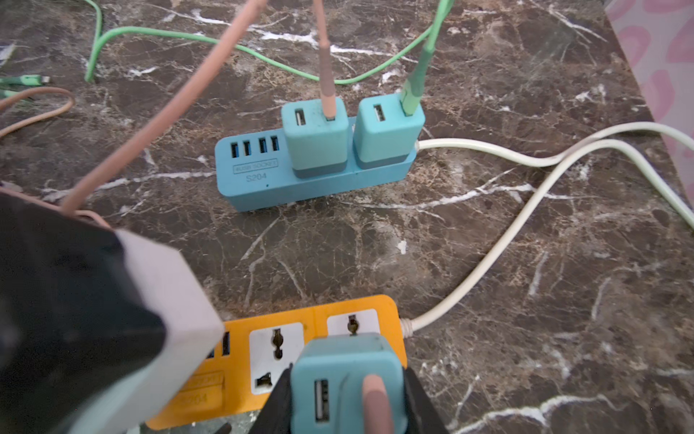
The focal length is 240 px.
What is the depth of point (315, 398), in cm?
8.4
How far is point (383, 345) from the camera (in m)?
0.096
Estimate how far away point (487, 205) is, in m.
0.226
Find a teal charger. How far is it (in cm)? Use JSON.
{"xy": [316, 136], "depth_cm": 14.8}
